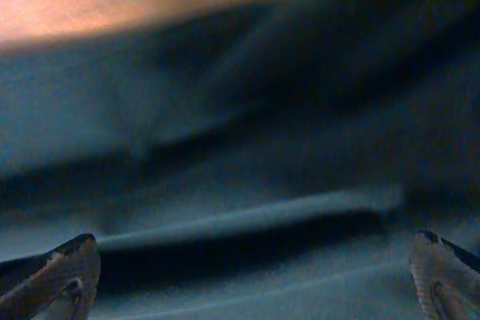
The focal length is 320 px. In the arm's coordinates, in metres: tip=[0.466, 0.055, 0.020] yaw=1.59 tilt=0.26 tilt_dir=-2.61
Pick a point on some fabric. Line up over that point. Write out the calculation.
Fabric: pixel (251, 140)
Spot straight below the gripper: (263, 212)
Error right in the image ≈ -0.004 m
Error up in the image ≈ 0.030 m
Image right, in the arm's axes = (cos(yaw), sin(yaw)) = (cos(1.59), sin(1.59)) = (-0.019, 1.000)
Image up, in the arm's axes = (-sin(yaw), cos(yaw)) = (-1.000, -0.019)
Move = error right * image right + error up * image up = -0.004 * (-0.019, 1.000) + 0.030 * (-1.000, -0.019) = (-0.030, -0.005) m
New position = tip + move = (0.466, 0.055) + (-0.030, -0.005) = (0.436, 0.050) m
Length of the move = sqrt((-0.030)^2 + (-0.005)^2) = 0.030 m
Lined up to begin with (within 0.02 m)? 0.030 >= 0.02, so no
